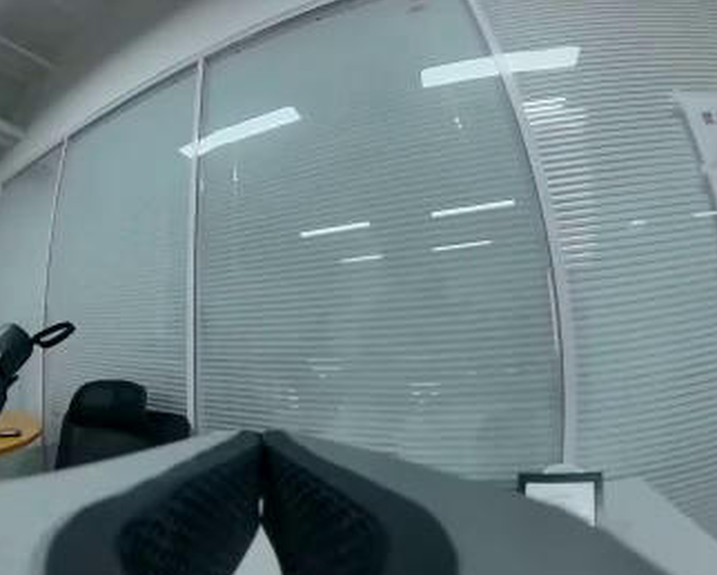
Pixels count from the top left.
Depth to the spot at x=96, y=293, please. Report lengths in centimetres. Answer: about 119.8 cm
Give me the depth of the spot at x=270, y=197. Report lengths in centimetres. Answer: about 105.5 cm
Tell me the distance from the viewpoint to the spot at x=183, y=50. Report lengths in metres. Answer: about 1.263 m
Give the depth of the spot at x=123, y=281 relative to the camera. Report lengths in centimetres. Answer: about 116.4 cm
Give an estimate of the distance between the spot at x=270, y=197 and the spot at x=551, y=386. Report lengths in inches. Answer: about 38.2 in
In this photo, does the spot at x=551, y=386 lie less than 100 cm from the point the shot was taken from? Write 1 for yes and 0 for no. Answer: 1
